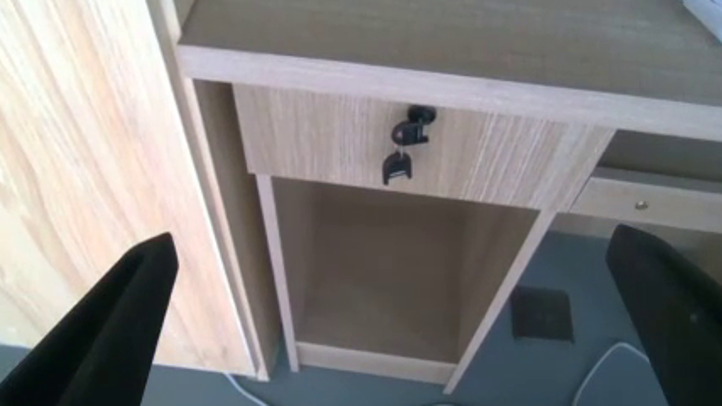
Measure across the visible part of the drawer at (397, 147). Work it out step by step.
Physical size ≈ 28.7 cm
Edges: (242, 129), (590, 170)
Apparent size = √((590 − 242)² + (170 − 129)²) = 350 px
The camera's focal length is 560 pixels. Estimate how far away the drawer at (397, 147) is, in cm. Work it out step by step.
Depth = focal length × physical size / apparent size = 560 × 28.7 / 350 = 45.9 cm
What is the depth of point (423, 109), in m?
0.41
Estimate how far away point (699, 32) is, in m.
0.40
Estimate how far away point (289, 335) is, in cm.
85.0
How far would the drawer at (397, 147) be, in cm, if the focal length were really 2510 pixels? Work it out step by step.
Depth = focal length × physical size / apparent size = 2510 × 28.7 / 350 = 205.8 cm
